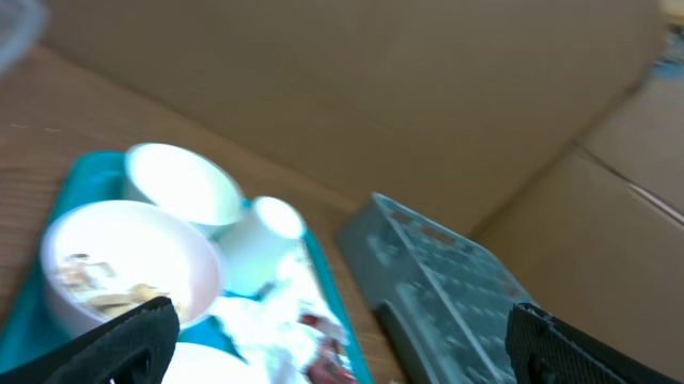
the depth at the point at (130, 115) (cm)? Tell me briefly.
The distance between the lens and the point at (130, 115) is 46.0 centimeters.
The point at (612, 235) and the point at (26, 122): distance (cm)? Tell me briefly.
distance from the point at (612, 235) to the point at (26, 122) is roughly 108.7 centimeters
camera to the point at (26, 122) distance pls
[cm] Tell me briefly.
In camera coordinates, the point at (26, 122) has a depth of 33.4 centimeters.
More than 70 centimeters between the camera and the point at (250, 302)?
No.
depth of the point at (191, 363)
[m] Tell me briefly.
Along the camera's viewing axis, the point at (191, 363) is 0.247 meters out.
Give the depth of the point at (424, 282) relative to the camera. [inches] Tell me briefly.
The point at (424, 282) appears at a camera distance of 18.5 inches.
